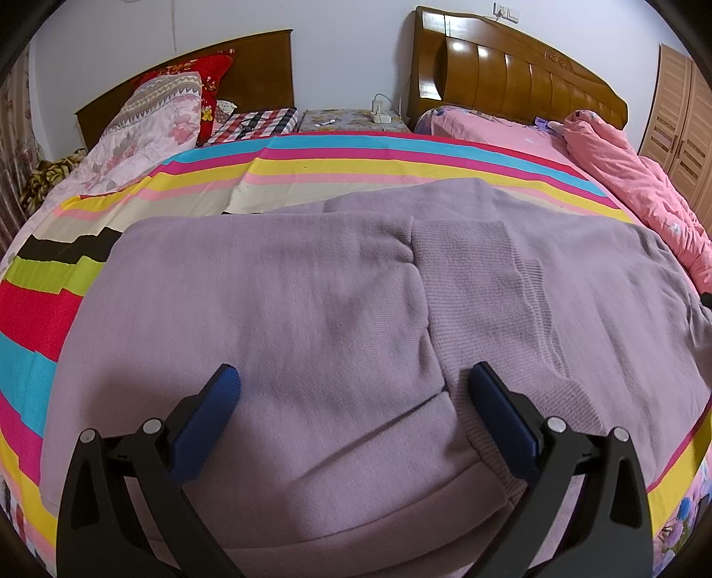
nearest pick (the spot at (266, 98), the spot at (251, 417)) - The spot at (251, 417)
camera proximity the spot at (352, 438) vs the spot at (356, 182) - The spot at (352, 438)
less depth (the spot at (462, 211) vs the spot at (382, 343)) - The spot at (382, 343)
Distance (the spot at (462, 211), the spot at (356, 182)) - 10.8 centimetres
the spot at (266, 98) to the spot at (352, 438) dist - 148.5 centimetres
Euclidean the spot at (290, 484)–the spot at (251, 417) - 3.0 centimetres
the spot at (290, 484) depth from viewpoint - 8.3 centimetres
